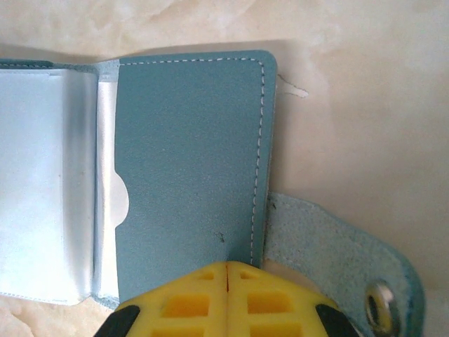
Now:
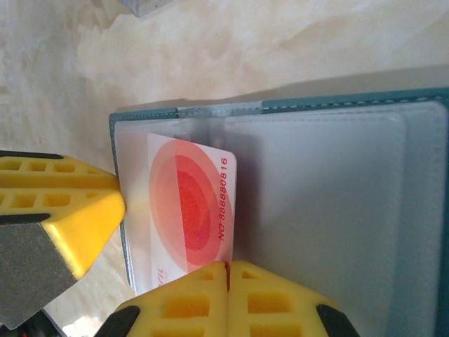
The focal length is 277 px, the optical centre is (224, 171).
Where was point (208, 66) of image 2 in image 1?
[94, 35]
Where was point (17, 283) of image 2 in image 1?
out of view
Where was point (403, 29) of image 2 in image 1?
[232, 10]
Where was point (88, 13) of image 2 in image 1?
out of view
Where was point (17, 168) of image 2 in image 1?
out of view
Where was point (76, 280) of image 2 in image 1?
out of view
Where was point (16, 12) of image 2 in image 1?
out of view
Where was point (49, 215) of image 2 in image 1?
out of view
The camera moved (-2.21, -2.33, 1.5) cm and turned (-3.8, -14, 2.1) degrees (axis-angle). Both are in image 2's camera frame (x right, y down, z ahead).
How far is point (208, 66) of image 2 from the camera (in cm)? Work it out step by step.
Same point in image 1: (94, 35)
Lens distortion: small
With the camera's turn undone = (94, 35) rotated by (3.8, 14, -2.1) degrees = (162, 27)
Disparity in x = 162 − 208 = -46 px
Pixels from centre = 162 − 224 = -62 px
Depth = (focal length × move right − pixels from centre × move ahead) / disparity = (277 × (-2.21) − (-62) × 1.5) / (-46) = (-612.17 − (-93)) / (-46) = -519.17 / (-46) = 11.3 cm
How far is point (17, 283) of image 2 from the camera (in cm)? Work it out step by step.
Same point in image 1: out of view, so can't triangulate
Depth ≈ 10.9 cm
